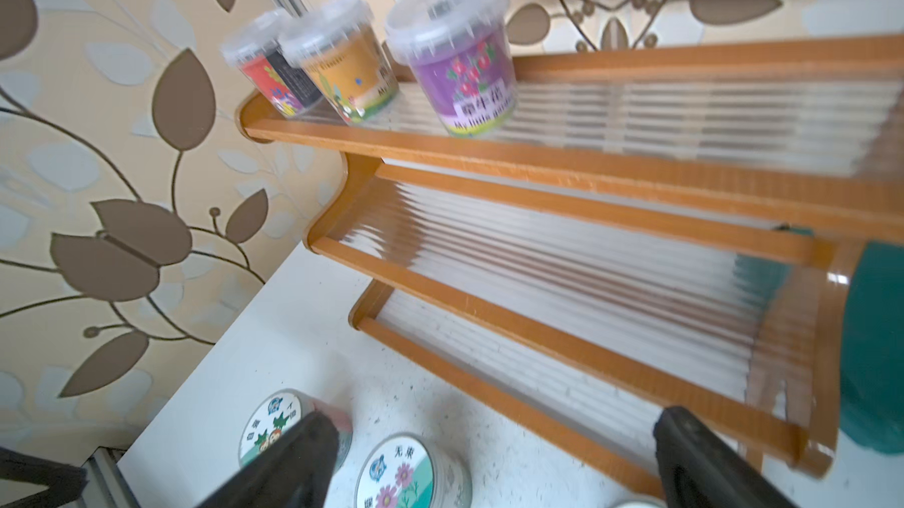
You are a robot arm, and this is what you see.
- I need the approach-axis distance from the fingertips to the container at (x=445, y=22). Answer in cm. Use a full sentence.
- Projected onto the approach axis, the distance from the fingertips to the container at (x=445, y=22) comes to 12.7 cm.
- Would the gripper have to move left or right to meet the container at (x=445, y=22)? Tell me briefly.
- The container at (x=445, y=22) is positioned to the gripper's left.
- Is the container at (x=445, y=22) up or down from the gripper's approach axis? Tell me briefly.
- Shift up.
